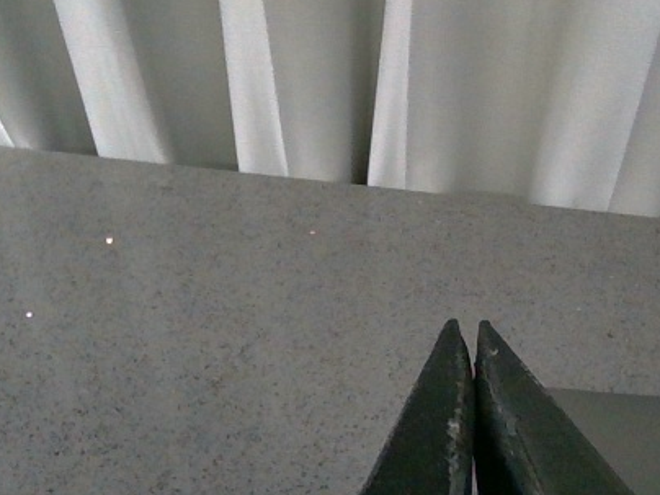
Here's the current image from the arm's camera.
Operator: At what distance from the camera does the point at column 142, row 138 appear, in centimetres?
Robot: ~63.6cm
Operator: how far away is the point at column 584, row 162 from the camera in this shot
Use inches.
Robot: ~21.9in
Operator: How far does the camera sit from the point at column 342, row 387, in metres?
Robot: ~0.431m
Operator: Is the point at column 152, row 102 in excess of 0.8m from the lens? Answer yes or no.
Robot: no
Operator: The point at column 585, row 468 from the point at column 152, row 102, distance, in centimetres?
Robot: ~59.5cm
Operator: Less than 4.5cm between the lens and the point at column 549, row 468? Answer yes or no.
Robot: no
